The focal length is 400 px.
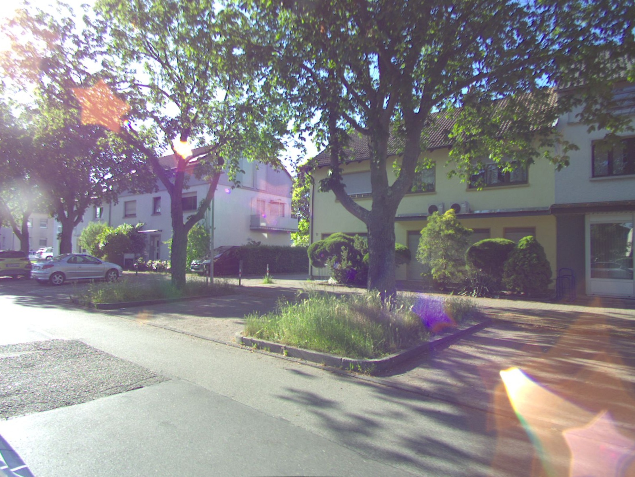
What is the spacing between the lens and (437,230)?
1462cm

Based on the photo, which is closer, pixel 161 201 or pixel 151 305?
pixel 151 305

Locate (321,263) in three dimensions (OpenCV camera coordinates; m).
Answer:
(0.15, 1.13, 18.21)

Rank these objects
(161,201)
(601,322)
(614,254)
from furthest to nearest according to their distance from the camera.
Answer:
(161,201)
(614,254)
(601,322)

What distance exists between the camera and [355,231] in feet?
65.4

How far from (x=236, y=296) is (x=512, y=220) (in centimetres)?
1092

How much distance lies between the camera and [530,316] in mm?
10077

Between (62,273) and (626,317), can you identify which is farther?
(62,273)

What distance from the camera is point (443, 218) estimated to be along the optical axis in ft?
48.7

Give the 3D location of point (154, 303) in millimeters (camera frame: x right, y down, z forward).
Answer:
(-4840, 1870, 11519)

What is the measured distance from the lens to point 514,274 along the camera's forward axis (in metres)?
13.1

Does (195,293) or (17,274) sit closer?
(195,293)

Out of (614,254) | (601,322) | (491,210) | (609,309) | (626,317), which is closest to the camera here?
(601,322)

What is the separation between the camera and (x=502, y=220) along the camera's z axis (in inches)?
622

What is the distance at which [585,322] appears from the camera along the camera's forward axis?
366 inches

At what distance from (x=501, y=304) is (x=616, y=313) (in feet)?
8.98

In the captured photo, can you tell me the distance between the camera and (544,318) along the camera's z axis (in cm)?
955

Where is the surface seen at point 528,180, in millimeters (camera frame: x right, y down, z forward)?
(8095, -2156, 15606)

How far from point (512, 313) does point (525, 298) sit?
3.33 metres

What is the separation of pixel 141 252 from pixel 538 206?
2749 cm

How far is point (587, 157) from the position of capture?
47.7ft

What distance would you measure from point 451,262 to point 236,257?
14.2m

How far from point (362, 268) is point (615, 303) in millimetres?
8454
